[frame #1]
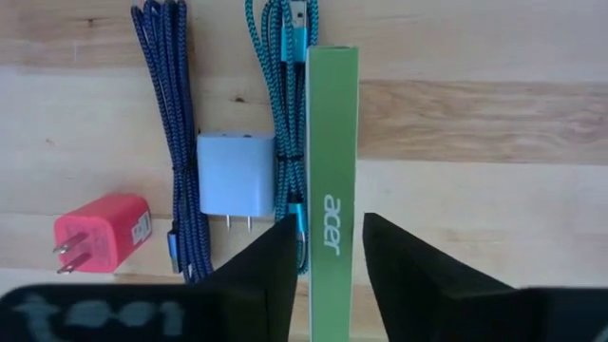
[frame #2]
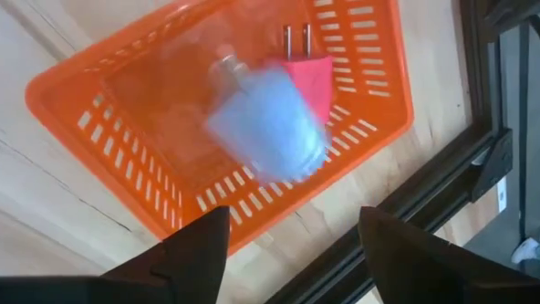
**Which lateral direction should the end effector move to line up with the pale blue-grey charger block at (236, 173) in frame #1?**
Left.

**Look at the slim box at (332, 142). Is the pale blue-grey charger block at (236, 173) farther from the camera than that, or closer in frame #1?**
Farther.

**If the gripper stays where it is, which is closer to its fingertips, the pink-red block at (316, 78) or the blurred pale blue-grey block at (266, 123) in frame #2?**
The blurred pale blue-grey block.

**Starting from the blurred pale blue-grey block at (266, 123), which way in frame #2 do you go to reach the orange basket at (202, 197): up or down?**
Down.

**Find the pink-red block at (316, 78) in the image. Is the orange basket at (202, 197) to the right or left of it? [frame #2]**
Left.

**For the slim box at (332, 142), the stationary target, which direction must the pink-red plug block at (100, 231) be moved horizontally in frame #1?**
Right.

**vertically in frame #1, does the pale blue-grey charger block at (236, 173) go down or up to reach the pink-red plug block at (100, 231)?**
Down.

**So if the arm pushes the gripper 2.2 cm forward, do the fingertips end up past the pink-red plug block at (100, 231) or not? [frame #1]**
Nope.

